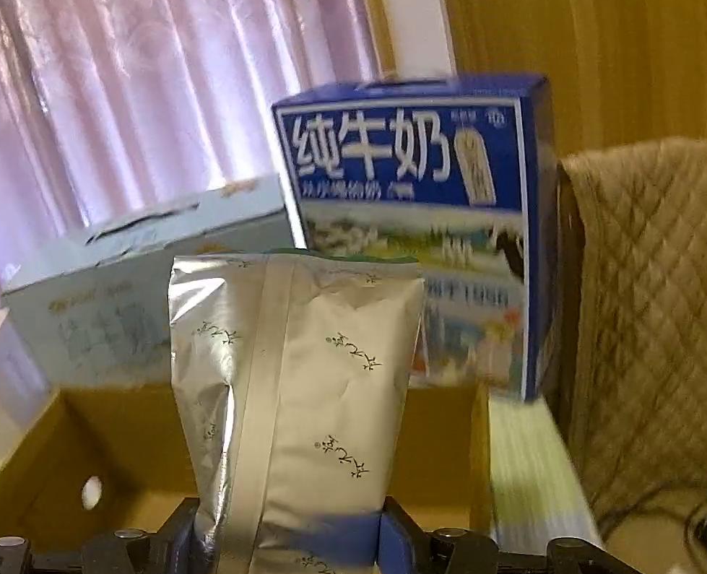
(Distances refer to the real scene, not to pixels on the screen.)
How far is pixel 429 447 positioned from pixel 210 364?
0.263 m

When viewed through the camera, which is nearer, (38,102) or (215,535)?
(215,535)

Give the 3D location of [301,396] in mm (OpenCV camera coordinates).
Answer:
(-12, 25, 121)

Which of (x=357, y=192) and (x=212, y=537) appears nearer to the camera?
(x=212, y=537)

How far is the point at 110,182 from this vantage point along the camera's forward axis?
1349 mm

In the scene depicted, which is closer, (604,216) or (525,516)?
(525,516)

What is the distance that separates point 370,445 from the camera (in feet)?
0.392

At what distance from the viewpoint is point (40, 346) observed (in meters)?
0.448

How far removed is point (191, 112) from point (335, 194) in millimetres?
994

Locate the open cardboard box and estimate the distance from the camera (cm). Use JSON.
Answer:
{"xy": [117, 458], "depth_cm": 42.3}

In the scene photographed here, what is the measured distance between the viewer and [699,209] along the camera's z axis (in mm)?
501

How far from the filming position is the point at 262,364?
122 mm

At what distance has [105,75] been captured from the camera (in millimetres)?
1213

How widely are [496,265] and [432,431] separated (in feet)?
0.501

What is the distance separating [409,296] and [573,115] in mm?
467

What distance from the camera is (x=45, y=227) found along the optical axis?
4.536 ft

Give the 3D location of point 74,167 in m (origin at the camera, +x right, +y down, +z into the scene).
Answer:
(-0.736, -0.349, 1.300)

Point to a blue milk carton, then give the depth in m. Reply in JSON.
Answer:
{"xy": [417, 184], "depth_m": 0.429}

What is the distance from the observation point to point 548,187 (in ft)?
1.379

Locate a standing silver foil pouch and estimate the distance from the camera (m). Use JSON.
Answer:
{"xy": [297, 429], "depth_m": 0.119}
